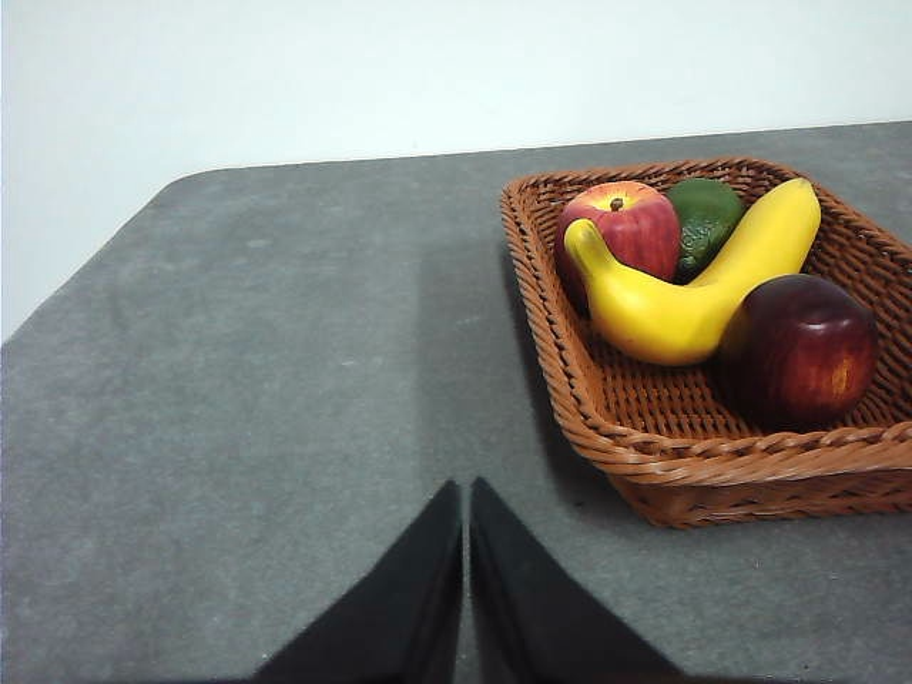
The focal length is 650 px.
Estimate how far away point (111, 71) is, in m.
0.633
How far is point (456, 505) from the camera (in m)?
0.110
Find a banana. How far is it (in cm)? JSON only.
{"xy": [701, 281], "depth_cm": 33.0}
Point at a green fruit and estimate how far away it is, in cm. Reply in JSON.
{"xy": [707, 217], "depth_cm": 38.2}
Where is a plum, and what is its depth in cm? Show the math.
Pixel: (798, 352)
Edge pixels: (760, 423), (839, 286)
Size in the image = √((839 − 760)² + (423 − 286)²) = 158 px
True size ≈ 6.6 cm
Distance from the camera = focal length × true size ÷ size in the image = 650 × 6.6 ÷ 158 = 27.2 cm
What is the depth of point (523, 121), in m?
0.683
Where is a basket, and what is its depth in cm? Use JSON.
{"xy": [683, 455], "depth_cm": 20.8}
